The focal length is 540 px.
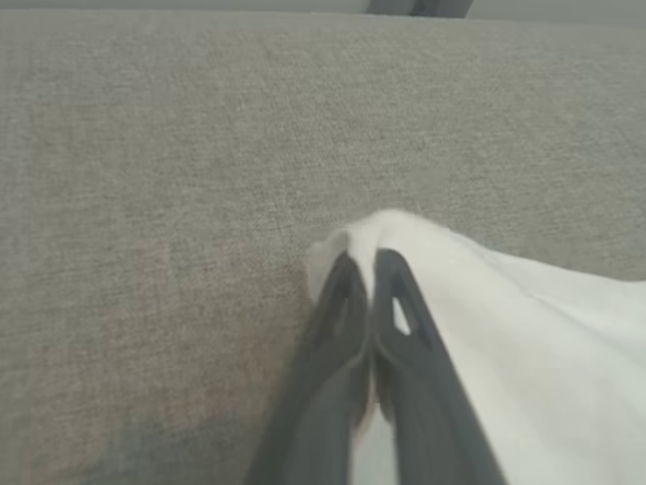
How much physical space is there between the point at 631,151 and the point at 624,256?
55 mm

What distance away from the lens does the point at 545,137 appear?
182 mm

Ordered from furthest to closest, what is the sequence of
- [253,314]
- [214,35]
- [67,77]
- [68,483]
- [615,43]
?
[615,43], [214,35], [67,77], [253,314], [68,483]

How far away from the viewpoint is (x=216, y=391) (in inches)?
4.42

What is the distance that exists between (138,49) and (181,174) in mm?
47

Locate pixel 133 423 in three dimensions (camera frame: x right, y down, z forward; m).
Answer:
(-0.036, 0.034, 0.106)

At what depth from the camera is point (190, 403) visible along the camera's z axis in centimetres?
11.0

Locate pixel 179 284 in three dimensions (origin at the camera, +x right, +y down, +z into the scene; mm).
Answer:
(-31, 9, 122)

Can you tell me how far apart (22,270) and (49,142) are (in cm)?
3.5

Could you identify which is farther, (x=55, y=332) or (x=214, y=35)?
(x=214, y=35)

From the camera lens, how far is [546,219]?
161mm

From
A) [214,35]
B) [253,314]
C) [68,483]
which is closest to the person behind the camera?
[68,483]

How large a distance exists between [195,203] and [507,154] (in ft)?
0.333

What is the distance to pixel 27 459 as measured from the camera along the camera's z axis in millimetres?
99

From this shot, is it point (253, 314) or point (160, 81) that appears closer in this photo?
point (253, 314)

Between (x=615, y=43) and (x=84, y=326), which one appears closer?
(x=84, y=326)

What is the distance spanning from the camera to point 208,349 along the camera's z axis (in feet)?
0.381

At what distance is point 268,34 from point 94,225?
0.088 meters

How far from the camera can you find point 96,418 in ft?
0.344

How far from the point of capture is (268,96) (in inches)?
6.29

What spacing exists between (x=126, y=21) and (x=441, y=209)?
109mm

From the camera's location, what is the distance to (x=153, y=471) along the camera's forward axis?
0.103 m

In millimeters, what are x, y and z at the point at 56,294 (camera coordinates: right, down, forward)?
(-54, 11, 115)
